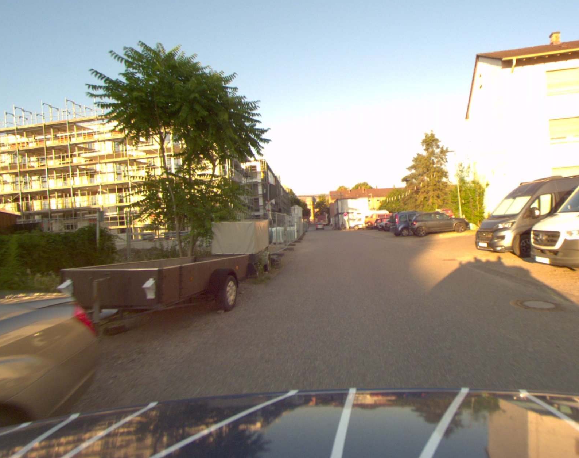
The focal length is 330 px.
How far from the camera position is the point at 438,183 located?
6480 centimetres

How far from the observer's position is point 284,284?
9.16 meters

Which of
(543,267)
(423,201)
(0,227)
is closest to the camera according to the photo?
(543,267)

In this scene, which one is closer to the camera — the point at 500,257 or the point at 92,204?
the point at 500,257

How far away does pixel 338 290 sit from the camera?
7.84 m

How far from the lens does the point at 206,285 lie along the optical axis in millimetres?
5922

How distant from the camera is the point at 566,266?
5.74m

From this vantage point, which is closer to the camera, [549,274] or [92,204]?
[549,274]

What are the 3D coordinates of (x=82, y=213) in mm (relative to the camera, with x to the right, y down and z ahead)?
(-20122, -1611, 38648)

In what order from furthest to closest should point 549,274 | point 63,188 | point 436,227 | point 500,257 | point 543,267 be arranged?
1. point 63,188
2. point 436,227
3. point 500,257
4. point 549,274
5. point 543,267

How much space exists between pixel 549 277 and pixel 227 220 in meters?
8.50

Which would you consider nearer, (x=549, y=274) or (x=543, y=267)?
(x=543, y=267)

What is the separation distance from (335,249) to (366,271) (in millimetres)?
7890

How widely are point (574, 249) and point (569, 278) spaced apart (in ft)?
5.26

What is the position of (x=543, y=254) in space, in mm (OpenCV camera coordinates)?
(5584, 580, 6337)

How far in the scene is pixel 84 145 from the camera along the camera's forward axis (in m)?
38.4

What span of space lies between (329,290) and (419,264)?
4361 mm

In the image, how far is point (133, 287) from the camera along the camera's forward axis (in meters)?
4.61

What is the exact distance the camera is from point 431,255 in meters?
12.5

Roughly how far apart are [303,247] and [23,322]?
18.4m

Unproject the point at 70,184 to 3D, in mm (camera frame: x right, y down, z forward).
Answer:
(-19020, -4098, 34617)

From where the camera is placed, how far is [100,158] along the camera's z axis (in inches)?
1412

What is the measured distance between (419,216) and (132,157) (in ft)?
83.2
